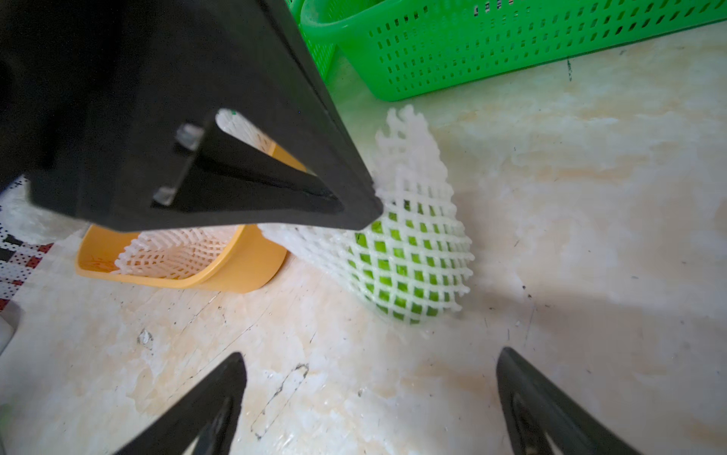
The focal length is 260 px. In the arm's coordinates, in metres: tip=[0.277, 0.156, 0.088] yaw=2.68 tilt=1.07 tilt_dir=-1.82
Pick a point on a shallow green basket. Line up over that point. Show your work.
Shallow green basket: at (417, 46)
Spot straight below the gripper: (414, 380)
Error right in the picture ≈ 0.039 m
Error up in the picture ≈ 0.218 m
Picture right, in the arm's axes = (cos(yaw), sin(yaw)) = (cos(2.68), sin(2.68)) = (-0.895, 0.445)
Picture up, in the arm's axes = (-sin(yaw), cos(yaw)) = (-0.445, -0.895)
Move = error right * picture right + error up * picture up = 0.039 * (-0.895, 0.445) + 0.218 * (-0.445, -0.895) = (-0.132, -0.178) m
Goal = tip + move = (0.277, 0.156) + (-0.132, -0.178) = (0.145, -0.022) m
Length of the move = sqrt((-0.132)^2 + (-0.178)^2) = 0.222 m
Lined up before moving (within 0.02 m)? 0.222 >= 0.02, so no
